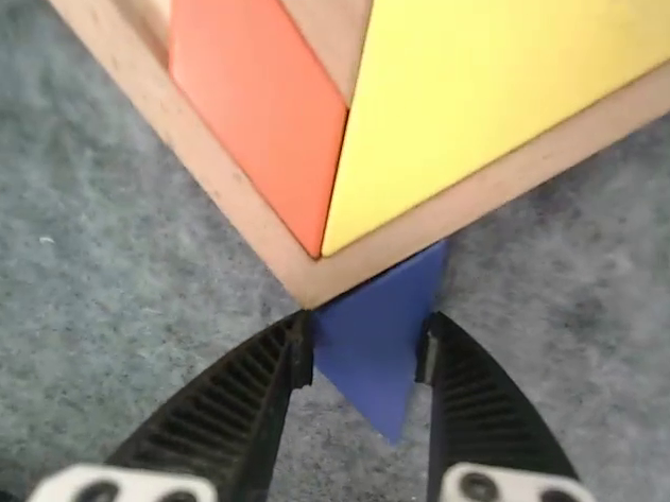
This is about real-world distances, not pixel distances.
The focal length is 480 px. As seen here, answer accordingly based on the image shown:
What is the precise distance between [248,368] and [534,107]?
0.257ft

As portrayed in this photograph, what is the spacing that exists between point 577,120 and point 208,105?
0.072 m

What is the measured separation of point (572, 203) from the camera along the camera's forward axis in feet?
0.371

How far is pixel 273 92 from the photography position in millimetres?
94

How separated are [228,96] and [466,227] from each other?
62 millimetres

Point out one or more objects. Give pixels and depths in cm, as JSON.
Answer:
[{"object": "grey desk", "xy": [92, 348], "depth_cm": 13.6}]

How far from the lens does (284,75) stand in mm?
93

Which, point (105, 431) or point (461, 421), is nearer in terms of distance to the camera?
point (461, 421)

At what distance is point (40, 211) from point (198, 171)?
46mm

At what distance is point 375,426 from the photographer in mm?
140

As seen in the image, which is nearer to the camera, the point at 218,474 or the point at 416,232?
the point at 218,474

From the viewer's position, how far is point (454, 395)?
96mm

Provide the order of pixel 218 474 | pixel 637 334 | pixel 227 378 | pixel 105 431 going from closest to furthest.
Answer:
1. pixel 218 474
2. pixel 227 378
3. pixel 637 334
4. pixel 105 431

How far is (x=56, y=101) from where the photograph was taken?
0.345 ft

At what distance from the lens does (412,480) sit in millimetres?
155

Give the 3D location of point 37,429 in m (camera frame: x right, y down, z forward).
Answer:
(-0.093, 0.056, 0.151)

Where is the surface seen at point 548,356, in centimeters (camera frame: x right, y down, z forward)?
(5.8, 2.9, 13.2)

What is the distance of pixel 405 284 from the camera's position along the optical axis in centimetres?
11.2
